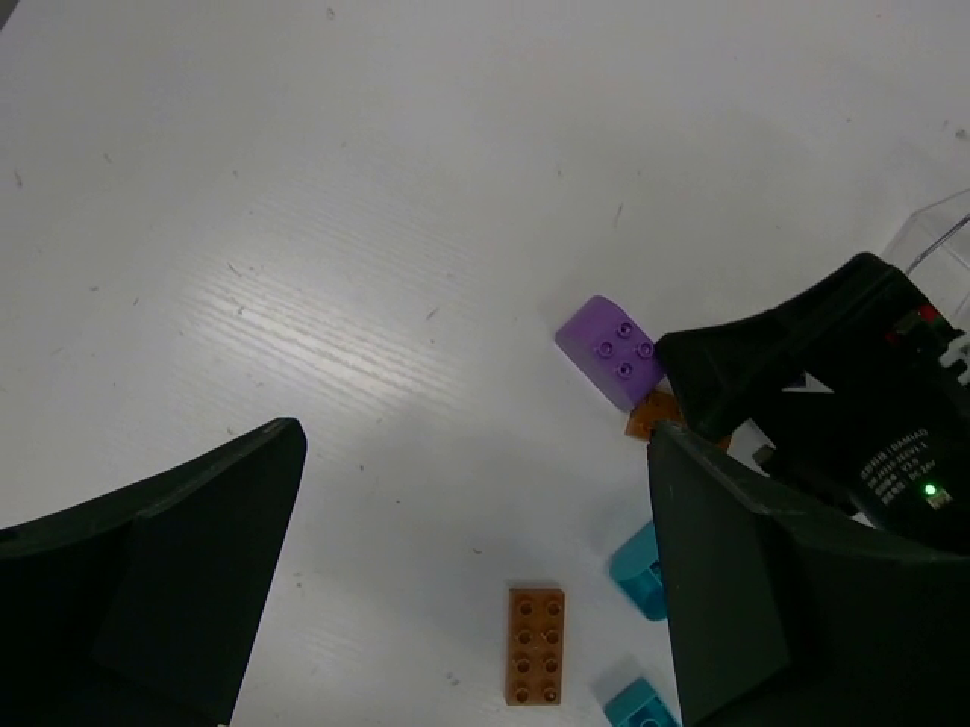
fingertips nearer the purple lego at (600,340) or the orange-brown lego at (537,609): the purple lego
camera depth of the small teal lego at (634,568): 33 cm
lateral move to align with the small teal lego at (634,568): right by 9 cm
